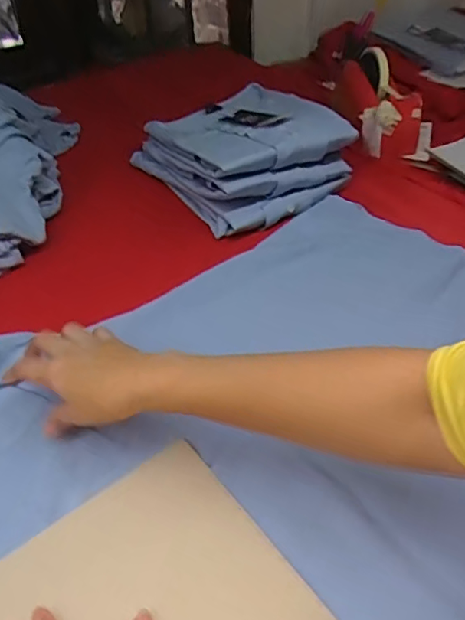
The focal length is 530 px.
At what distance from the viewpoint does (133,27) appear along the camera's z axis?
5.008ft

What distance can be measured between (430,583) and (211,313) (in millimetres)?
332

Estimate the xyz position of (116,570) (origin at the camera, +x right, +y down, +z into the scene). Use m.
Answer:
(-0.087, 0.195, 0.402)

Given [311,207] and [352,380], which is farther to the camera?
[311,207]

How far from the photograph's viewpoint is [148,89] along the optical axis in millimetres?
1094

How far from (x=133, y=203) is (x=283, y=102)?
0.260m

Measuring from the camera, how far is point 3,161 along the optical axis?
647 millimetres

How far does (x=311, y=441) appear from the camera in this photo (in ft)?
1.241

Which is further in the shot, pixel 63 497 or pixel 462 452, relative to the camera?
pixel 63 497

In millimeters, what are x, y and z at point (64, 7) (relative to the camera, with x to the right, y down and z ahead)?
(-428, -774, 1380)

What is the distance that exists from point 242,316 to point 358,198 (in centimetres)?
27.4

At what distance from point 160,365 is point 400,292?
0.339 metres

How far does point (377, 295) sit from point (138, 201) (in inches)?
13.79

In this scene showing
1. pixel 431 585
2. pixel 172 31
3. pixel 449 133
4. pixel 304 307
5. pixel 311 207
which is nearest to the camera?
pixel 431 585

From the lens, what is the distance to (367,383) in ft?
1.122

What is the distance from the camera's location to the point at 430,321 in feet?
1.951

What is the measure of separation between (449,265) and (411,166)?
229mm

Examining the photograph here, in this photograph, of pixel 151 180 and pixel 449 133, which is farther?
pixel 449 133

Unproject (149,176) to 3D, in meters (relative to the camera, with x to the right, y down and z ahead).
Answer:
(-0.124, -0.201, 0.806)

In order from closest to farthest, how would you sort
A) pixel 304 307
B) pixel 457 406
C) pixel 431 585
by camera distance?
1. pixel 457 406
2. pixel 431 585
3. pixel 304 307

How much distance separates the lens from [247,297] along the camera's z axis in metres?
0.609

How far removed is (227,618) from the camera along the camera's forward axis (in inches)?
15.04

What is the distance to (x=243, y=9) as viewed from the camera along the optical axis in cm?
130.9
